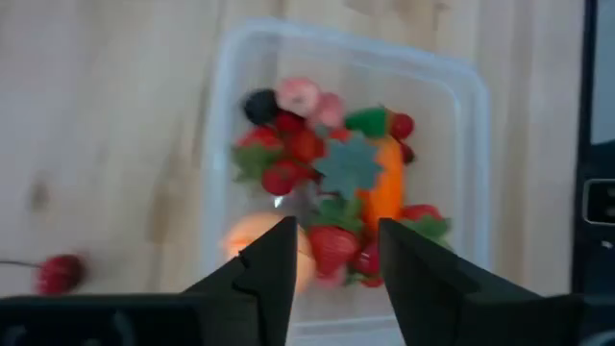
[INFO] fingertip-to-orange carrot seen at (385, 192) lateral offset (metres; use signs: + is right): +0.042
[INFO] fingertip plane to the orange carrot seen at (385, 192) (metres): 0.104
